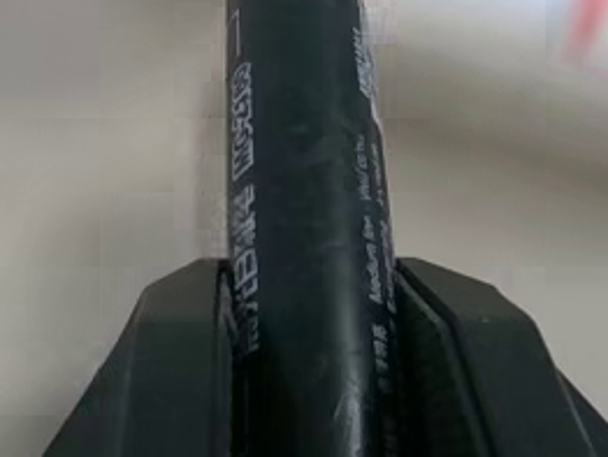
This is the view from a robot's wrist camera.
Input: Checking: how far is the spot at pixel x=172, y=358 from my camera right now? Answer in a sentence.
Output: It's 0.073 metres away.
Input: How far is the spot at pixel x=370, y=251 away from the spot at pixel x=140, y=416? Tell me briefly.
Output: Estimated: 0.032 metres.
Input: the depth at the spot at pixel x=421, y=277? Tell me briefly.
Output: Depth: 0.088 metres.
Input: Is it the spot at pixel x=242, y=100 or the spot at pixel x=140, y=416 that's closer to the camera? Answer in a sentence.
Output: The spot at pixel x=140, y=416 is nearer the lens.
